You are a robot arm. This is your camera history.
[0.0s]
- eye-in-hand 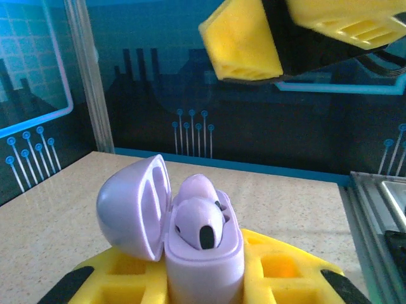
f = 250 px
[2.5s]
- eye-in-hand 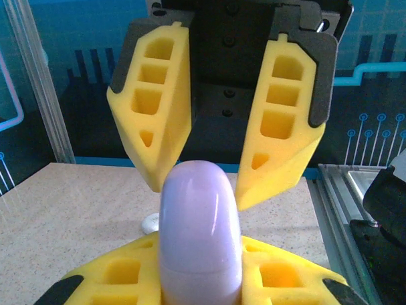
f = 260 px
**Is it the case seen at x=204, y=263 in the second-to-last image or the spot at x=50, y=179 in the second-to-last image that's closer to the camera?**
the case seen at x=204, y=263 in the second-to-last image

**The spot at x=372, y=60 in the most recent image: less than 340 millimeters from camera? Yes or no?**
no

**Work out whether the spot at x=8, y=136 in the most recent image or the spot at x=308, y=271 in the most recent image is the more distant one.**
the spot at x=8, y=136 in the most recent image

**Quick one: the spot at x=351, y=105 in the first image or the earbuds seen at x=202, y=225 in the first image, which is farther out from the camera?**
the spot at x=351, y=105 in the first image

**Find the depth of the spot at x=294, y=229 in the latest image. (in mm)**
458 millimeters

